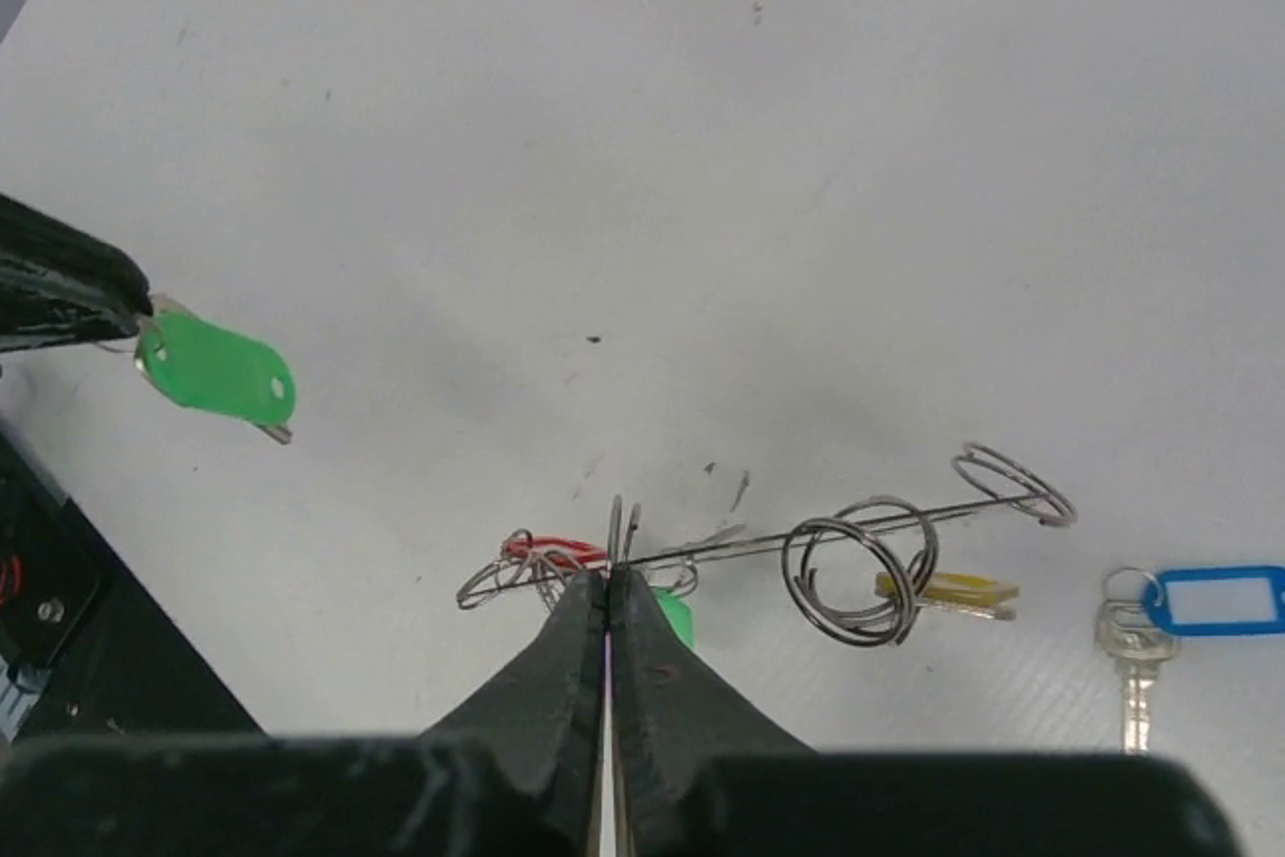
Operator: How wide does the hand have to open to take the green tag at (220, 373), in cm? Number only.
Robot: 1.8
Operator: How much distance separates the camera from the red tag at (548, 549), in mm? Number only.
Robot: 375
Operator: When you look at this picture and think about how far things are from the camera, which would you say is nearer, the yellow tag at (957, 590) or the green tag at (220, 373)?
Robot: green tag
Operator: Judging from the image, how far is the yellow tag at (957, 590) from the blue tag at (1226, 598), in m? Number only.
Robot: 0.083
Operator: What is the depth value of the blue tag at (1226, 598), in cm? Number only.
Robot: 28.1
